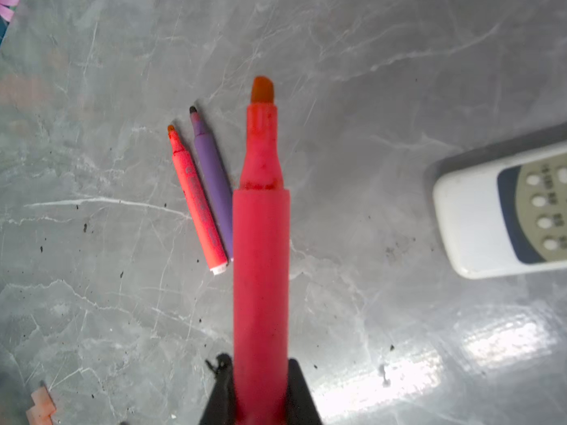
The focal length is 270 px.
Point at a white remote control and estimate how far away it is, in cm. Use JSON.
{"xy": [533, 210], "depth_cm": 13.3}
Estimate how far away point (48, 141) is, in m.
0.328
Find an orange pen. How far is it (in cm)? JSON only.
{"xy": [181, 158], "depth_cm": 22.4}
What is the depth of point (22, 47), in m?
0.339
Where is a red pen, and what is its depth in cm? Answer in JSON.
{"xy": [262, 202], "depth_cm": 6.9}
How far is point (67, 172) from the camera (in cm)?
31.8
